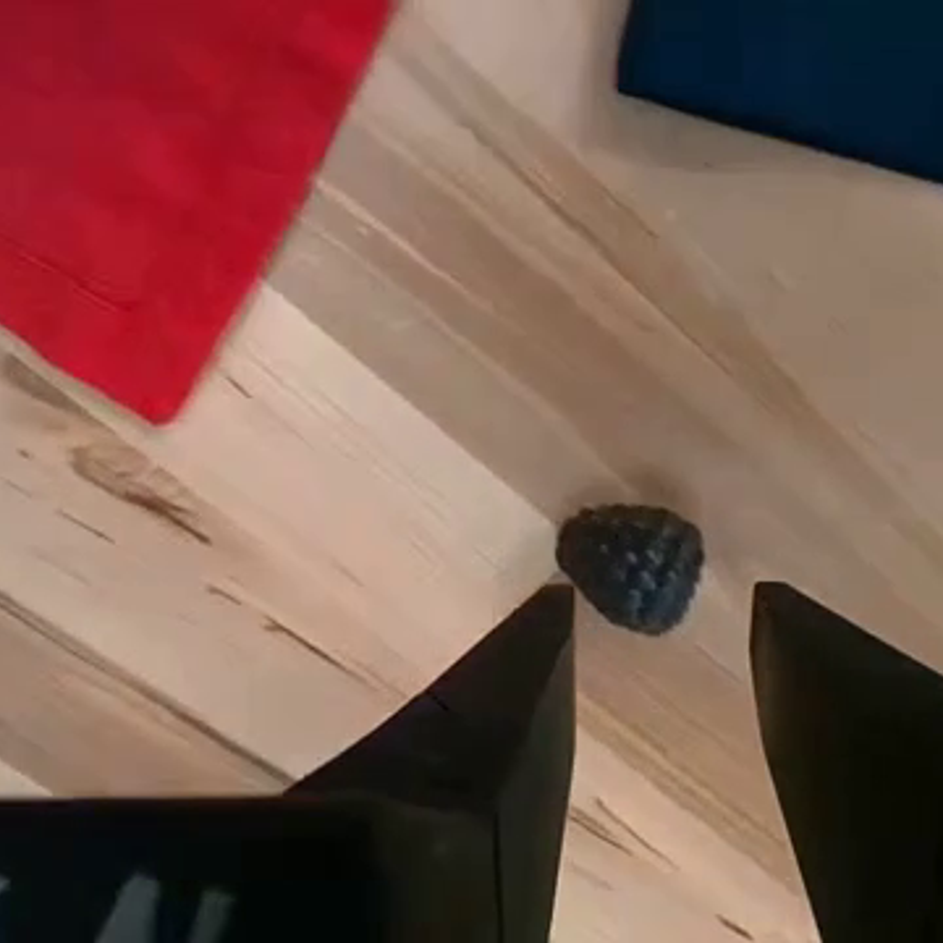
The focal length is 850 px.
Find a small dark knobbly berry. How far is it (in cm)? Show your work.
Pixel: (632, 567)
Edge pixels: (559, 569), (700, 569)
Apparent size = 700 - 559 = 141 px
Real size: about 2.6 cm
Distance from the camera = focal length * real size / apparent size = 850 * 2.6 / 141 = 15.7 cm
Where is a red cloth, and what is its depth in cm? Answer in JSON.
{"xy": [56, 158], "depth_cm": 14.4}
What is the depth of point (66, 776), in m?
0.192
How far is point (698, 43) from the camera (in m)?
0.132
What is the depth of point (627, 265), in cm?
14.8
